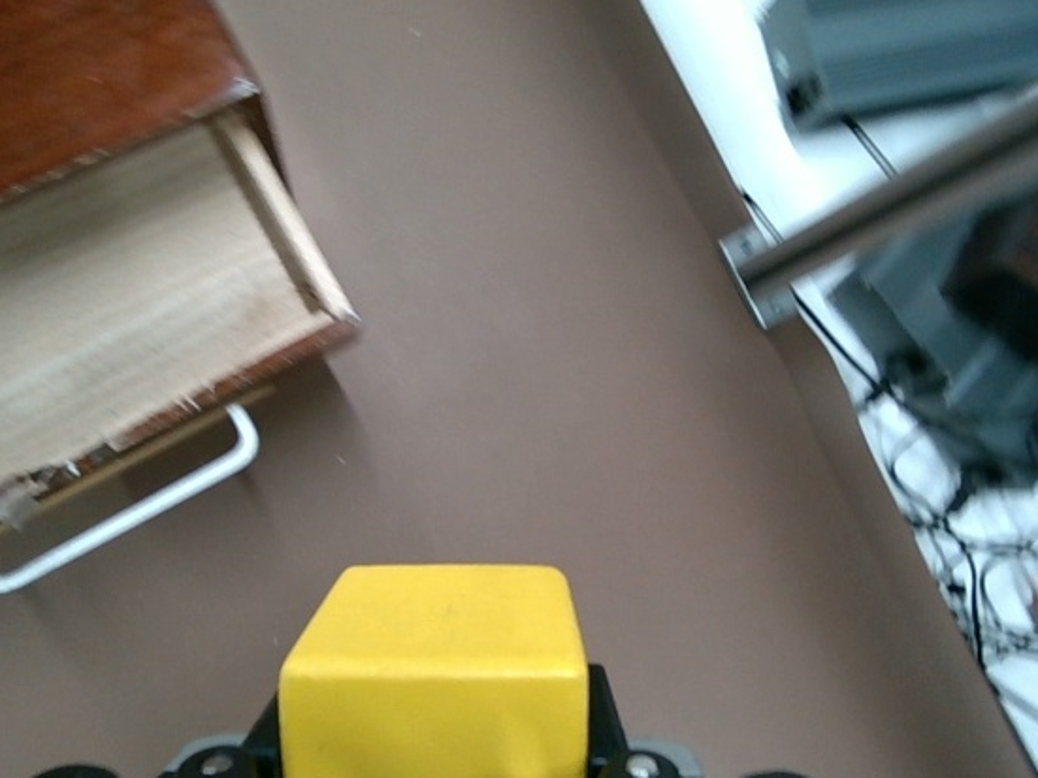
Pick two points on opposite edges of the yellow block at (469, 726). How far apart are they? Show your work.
Physical size ~ 5.3 cm
Opposite edges: (281, 726), (586, 726)
Size in pixels = 586 - 281 = 305 px
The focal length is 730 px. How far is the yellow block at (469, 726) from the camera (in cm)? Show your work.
Distance = focal length * physical size / size in pixels = 730 * 5.3 / 305 = 12.7 cm
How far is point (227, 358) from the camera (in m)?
0.437
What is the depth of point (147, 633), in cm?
53.2
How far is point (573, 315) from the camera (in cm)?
60.4
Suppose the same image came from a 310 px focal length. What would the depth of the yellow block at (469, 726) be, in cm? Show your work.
Distance = focal length * physical size / size in pixels = 310 * 5.3 / 305 = 5.4 cm
